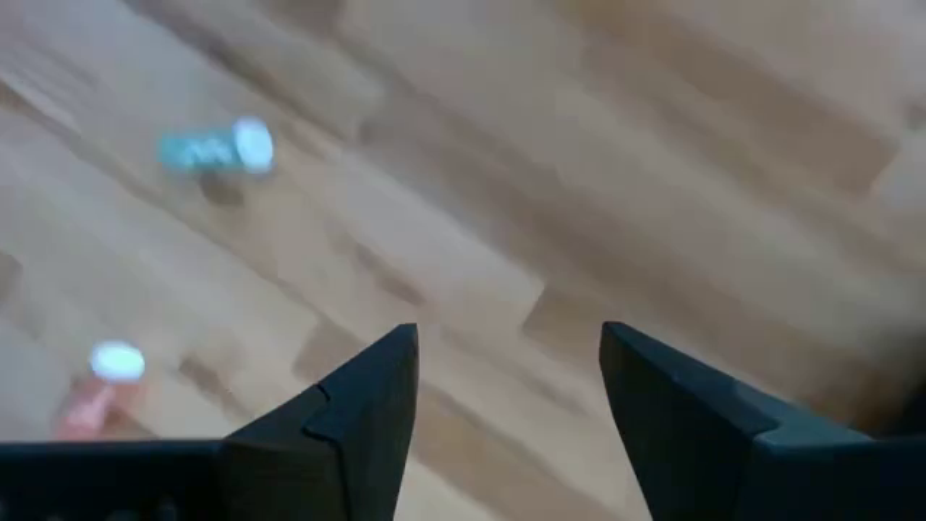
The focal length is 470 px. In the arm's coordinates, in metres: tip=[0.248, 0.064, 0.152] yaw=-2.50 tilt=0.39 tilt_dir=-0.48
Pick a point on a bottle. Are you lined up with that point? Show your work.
Bottle: pixel (104, 391)
Where the gripper would land: (540, 291)
Gap right in the picture ~ -0.273 m
Gap up in the picture ~ -0.068 m
Picture right, in the arm's axes = (cos(yaw), sin(yaw)) = (cos(-2.50), sin(-2.50)) = (-0.801, -0.598)
Picture up, in the arm's axes = (-sin(yaw), cos(yaw)) = (0.598, -0.801)
Move = gap right * picture right + gap up * picture up = -0.273 * (-0.801, -0.598) + (-0.068) * (0.598, -0.801) = (0.178, 0.218) m
Target = tip + move = (0.248, 0.064) + (0.178, 0.218) = (0.426, 0.282) m
Distance to move = sqrt(0.178**2 + 0.218**2) = 0.281 m
Lined up (within 0.02 m)? 0.281 >= 0.02, so no
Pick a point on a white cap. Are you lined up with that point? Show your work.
White cap: pixel (117, 361)
Where the gripper would land: (540, 291)
Gap right in the picture ~ -0.257 m
Gap up in the picture ~ -0.046 m
Picture right, in the arm's axes = (cos(yaw), sin(yaw)) = (cos(-2.50), sin(-2.50)) = (-0.801, -0.598)
Picture up, in the arm's axes = (-sin(yaw), cos(yaw)) = (0.598, -0.801)
Move = gap right * picture right + gap up * picture up = -0.257 * (-0.801, -0.598) + (-0.046) * (0.598, -0.801) = (0.178, 0.191) m
Target = tip + move = (0.248, 0.064) + (0.178, 0.191) = (0.426, 0.255) m
Distance to move = sqrt(0.178**2 + 0.191**2) = 0.261 m
Lined up (within 0.02 m)? 0.261 >= 0.02, so no
